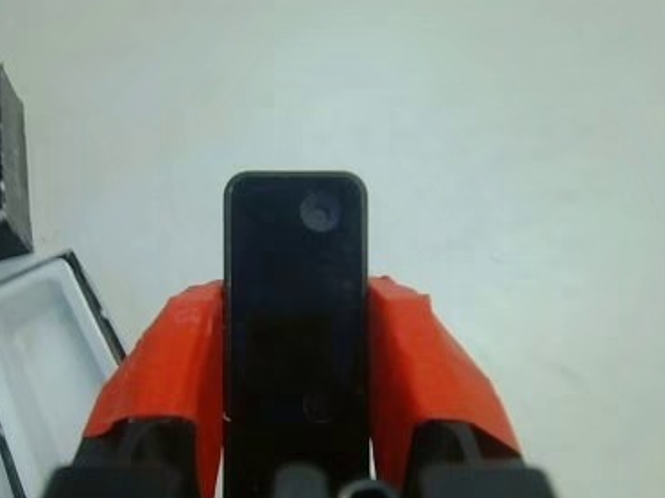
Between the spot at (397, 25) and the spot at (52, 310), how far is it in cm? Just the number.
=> 26.4
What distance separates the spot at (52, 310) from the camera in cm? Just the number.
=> 21.3
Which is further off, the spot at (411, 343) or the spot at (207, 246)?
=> spot at (207, 246)
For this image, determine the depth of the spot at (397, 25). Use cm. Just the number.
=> 35.7
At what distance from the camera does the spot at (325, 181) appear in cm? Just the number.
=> 11.2
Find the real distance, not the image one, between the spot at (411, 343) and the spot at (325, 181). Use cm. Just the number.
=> 4.0
